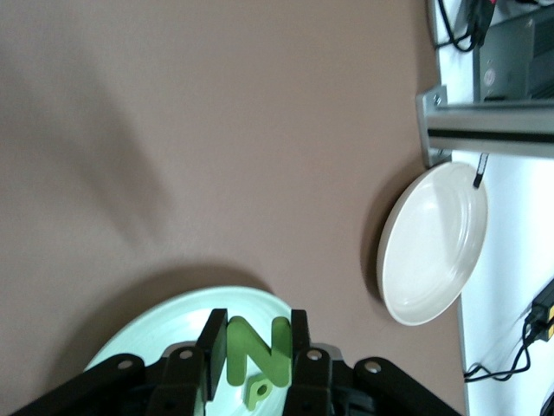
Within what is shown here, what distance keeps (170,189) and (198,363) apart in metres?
0.146

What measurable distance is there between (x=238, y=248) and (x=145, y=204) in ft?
0.268

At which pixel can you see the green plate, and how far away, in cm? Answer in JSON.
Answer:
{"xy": [164, 325], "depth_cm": 24.4}

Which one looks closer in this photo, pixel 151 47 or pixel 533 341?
pixel 151 47

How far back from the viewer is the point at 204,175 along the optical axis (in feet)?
0.798

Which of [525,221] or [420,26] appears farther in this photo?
[525,221]

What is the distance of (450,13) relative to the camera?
0.344 meters

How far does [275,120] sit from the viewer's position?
264mm

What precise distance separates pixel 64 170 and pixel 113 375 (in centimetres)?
14.2

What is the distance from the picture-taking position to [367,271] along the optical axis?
1.208 ft

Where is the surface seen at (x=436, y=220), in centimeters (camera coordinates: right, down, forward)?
(19.0, 1.1, 40.5)

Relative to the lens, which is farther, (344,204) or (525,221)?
(525,221)

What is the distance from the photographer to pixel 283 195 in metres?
0.284

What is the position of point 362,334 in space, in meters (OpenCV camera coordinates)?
(0.096, 0.143, 0.389)

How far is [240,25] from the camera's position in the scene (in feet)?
0.761

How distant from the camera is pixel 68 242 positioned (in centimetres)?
20.6

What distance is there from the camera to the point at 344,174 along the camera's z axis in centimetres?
31.6

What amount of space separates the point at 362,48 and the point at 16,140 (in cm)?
26.5
